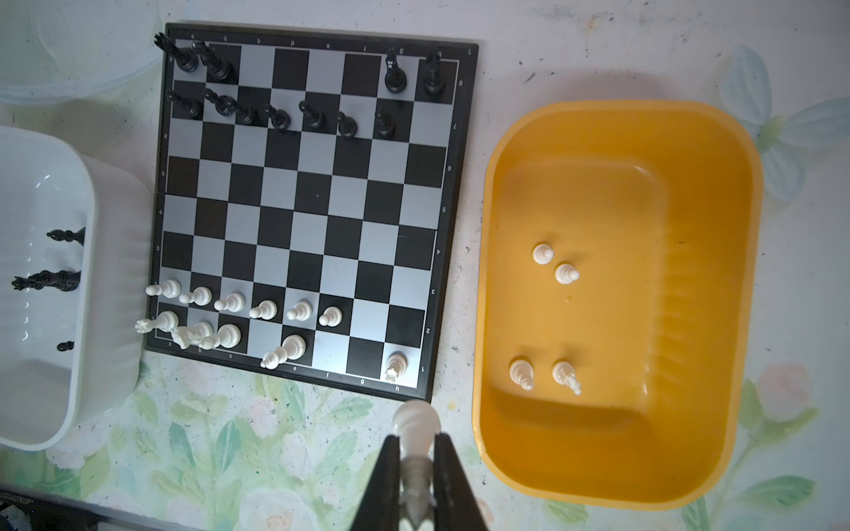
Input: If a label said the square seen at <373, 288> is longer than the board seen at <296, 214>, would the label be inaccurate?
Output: yes
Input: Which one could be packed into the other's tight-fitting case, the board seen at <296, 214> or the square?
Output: the square
